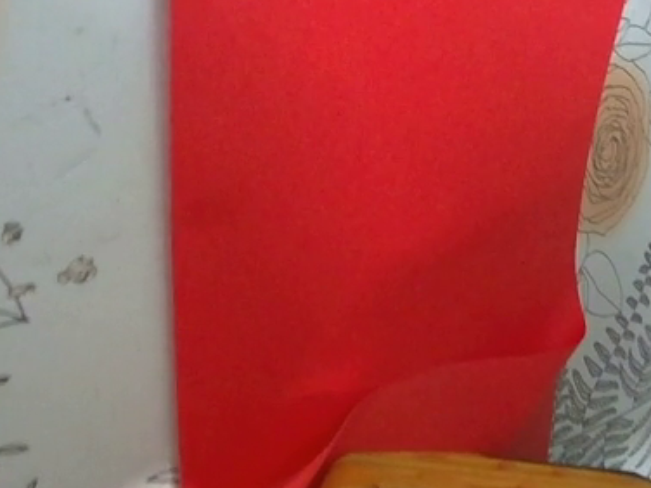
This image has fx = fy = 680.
Point 156,400 or point 625,414: which one is farther away from the camera? Probably point 625,414.
depth check: point 154,130 beyond point 490,435? nope
What's the range from the camera to point 366,478? Depth: 10.8 centimetres.
Point 290,241 — depth? It's roughly 10.4 centimetres from the lens.
